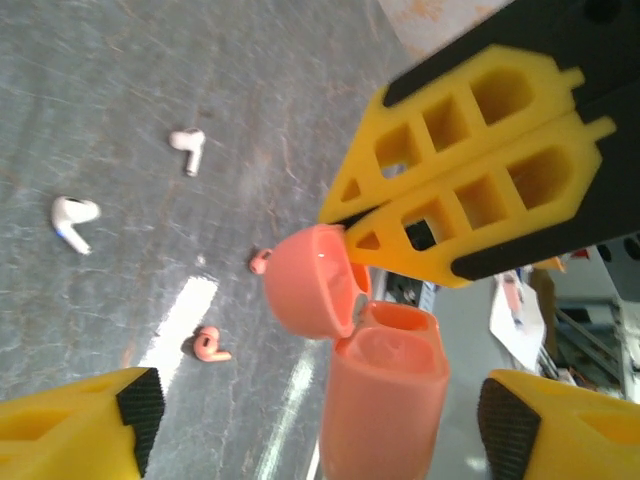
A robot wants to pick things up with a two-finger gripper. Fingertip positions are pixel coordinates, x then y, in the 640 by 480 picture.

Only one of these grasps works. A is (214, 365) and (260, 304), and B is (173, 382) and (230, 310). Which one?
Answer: B

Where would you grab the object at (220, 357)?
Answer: [[184, 389], [227, 306]]

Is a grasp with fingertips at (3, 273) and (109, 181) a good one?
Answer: No

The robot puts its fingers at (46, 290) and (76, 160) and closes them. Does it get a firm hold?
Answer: Yes

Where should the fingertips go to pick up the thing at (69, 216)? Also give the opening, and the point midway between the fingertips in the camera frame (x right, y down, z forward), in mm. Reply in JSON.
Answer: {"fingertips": [[10, 202], [122, 233]], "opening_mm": 57, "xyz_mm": [-137, -12, 219]}

